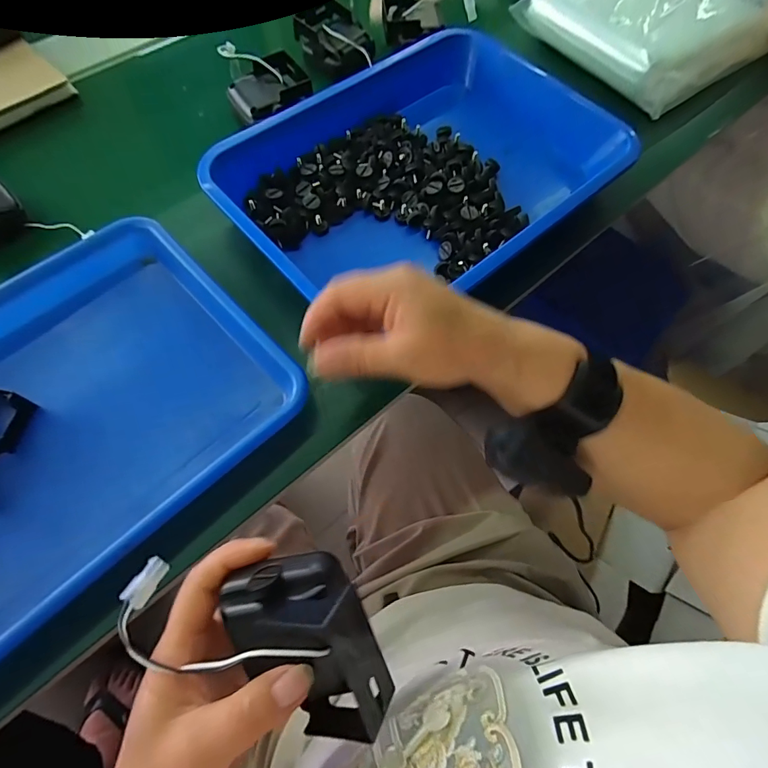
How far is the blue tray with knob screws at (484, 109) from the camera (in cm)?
43.4
